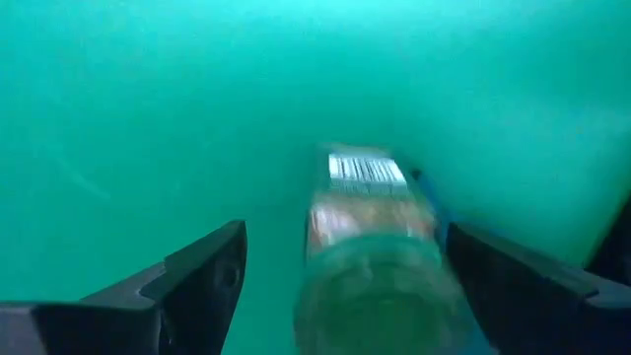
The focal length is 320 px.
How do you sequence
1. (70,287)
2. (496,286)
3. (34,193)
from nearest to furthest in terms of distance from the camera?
(496,286) < (34,193) < (70,287)

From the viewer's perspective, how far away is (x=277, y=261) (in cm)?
20.5

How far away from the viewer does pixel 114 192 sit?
19.1cm

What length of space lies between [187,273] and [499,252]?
75 millimetres

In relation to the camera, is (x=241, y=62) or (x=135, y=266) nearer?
(x=241, y=62)

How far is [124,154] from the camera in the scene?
182 mm

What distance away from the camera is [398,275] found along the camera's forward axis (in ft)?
0.273

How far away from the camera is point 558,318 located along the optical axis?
6.3cm

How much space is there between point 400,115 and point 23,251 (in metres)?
0.254

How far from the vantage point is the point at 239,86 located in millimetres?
168

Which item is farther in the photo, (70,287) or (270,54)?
(70,287)

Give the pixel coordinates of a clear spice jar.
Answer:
(370, 246)

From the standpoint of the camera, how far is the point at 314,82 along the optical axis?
0.167 meters

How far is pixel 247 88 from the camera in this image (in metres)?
0.169

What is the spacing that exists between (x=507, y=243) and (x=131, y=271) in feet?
0.718

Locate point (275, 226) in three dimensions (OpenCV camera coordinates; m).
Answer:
(-0.025, 0.029, 0.196)

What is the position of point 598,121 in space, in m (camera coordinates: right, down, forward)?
(0.153, -0.031, 0.171)

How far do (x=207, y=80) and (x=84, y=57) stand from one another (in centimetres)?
6.5
